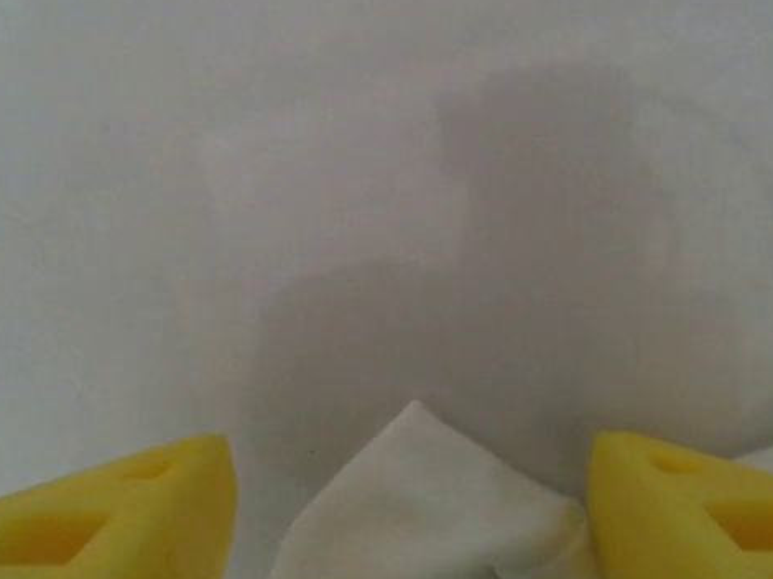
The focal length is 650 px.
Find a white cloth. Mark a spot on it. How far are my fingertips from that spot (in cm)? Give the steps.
Where the fingertips would meet: at (411, 466), depth ~ 9.4 cm
White cloth: at (402, 540), depth ~ 9.4 cm
Ahead = object depth - fingertip depth = 9.4 - 9.4 = 0.0 cm
Right of the fingertips ~ -0.1 cm
Down from the fingertips ~ 1.1 cm
Total distance = sqrt(ahead**2 + right**2 + down**2) = sqrt(0.0**2 + (-0.1)**2 + 1.1**2) = 1.1 cm
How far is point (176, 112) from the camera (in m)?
0.102
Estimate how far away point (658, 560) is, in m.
0.070
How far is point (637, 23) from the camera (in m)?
0.088
